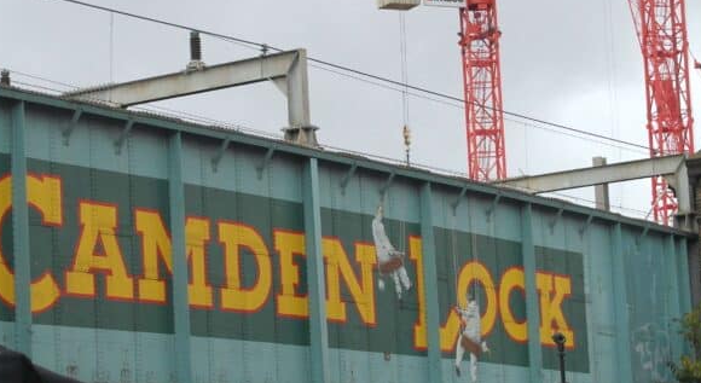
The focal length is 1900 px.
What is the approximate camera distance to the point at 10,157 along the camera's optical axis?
27.6 m

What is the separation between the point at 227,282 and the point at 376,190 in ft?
14.6

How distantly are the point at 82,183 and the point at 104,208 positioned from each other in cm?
56

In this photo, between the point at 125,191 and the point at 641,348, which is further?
the point at 641,348

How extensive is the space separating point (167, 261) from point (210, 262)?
0.98 metres

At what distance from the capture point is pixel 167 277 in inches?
1178

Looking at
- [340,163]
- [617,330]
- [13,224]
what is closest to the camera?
[13,224]

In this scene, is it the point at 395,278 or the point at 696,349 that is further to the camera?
the point at 696,349

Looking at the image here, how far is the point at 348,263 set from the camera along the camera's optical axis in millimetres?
33425

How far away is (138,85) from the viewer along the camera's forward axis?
35417 millimetres

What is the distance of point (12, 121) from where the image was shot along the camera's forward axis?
27711 millimetres

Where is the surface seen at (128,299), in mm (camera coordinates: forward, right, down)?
(29122, -3416, 1657)

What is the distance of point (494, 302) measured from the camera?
121 feet

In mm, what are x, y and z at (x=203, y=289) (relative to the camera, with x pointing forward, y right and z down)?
(30469, -2362, 1575)

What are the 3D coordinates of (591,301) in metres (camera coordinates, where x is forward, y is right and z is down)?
(39.93, 5.03, 2.30)

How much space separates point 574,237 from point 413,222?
5.63 metres

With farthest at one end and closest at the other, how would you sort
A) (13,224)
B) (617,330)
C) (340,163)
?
1. (617,330)
2. (340,163)
3. (13,224)

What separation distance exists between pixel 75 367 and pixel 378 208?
817cm

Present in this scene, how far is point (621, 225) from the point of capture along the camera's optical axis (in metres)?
40.9

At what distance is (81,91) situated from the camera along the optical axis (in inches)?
1365

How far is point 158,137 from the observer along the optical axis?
3011 centimetres

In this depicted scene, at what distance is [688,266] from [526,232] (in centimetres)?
661
